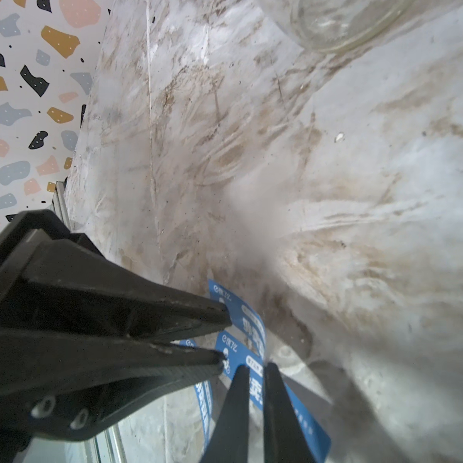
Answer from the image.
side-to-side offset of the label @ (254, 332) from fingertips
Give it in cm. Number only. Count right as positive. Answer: -0.2
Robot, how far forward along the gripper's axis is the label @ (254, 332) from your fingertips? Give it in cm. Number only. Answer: 3.2
